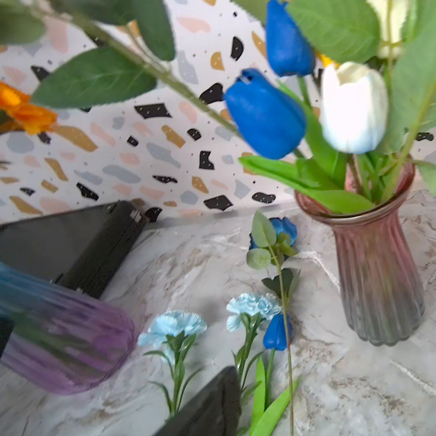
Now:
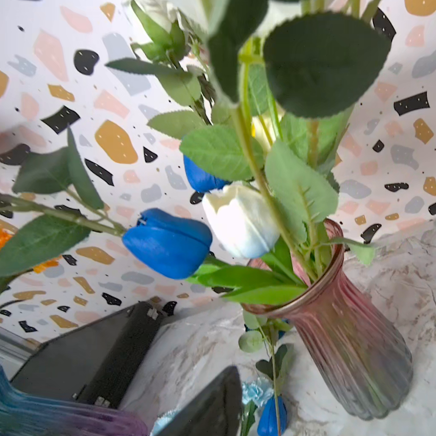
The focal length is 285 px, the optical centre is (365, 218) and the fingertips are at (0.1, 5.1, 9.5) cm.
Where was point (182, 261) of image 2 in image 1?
[283, 138]
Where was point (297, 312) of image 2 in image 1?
[350, 228]
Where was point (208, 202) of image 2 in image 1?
[330, 74]
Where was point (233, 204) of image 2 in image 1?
[361, 83]
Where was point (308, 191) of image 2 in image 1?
out of view
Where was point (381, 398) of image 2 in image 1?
[396, 327]
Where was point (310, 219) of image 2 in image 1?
[417, 126]
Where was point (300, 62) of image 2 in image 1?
out of view
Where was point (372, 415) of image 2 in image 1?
[382, 342]
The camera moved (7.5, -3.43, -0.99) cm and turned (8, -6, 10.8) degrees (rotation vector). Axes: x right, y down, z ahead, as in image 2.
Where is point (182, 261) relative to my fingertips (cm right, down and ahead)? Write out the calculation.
Same point in image 1: (283, 138)
Lens distortion: small
With the camera's turn undone = (283, 138) rotated by (-8, 6, -10.8) degrees = (307, 194)
Disparity in x = 307 − 182 = 125 px
Pixels from centre = 307 − 365 = -58 px
Depth = (focal length × move right − pixels from centre × move ahead) ÷ disparity = (285 × 7.5 − (-58) × (-0.99)) ÷ 125 = (2137.5 − 57.42) ÷ 125 = 2080.08 ÷ 125 = 16.6 cm
Right of the camera = (x − centre x) × depth ÷ focal length = (182 − 365) × 16.6 ÷ 285 = -10.7 cm
Down from the camera = (y − centre y) × depth ÷ focal length = (261 − 218) × 16.6 ÷ 285 = 2.5 cm
From the fingertips = (right, down, depth) − fingertips = (-10.7, 2.5, 16.6) − (0.1, 5.1, 9.5) = (-10.8, -2.6, 7.1) cm
Between the fingers? no
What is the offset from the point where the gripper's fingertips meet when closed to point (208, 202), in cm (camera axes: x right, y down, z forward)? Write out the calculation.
Same point in image 1: (330, 74)
Lens distortion: small
With the camera's turn undone = (330, 74) rotated by (-8, 6, -10.8) degrees = (340, 128)
Disparity in x = 340 − 208 = 132 px
Pixels from centre = 340 − 365 = -25 px
Depth = (focal length × move right − pixels from centre × move ahead) ÷ disparity = (285 × 7.5 − (-25) × (-0.99)) ÷ 132 = (2137.5 − 24.75) ÷ 132 = 2112.75 ÷ 132 = 16.0 cm
Right of the camera = (x − centre x) × depth ÷ focal length = (208 − 365) × 16.0 ÷ 285 = -8.8 cm
Down from the camera = (y − centre y) × depth ÷ focal length = (202 − 218) × 16.0 ÷ 285 = -0.9 cm
From the fingertips = (right, down, depth) − fingertips = (-8.8, -0.9, 16.0) − (0.1, 5.1, 9.5) = (-8.9, -6.0, 6.5) cm
Between the fingers? no
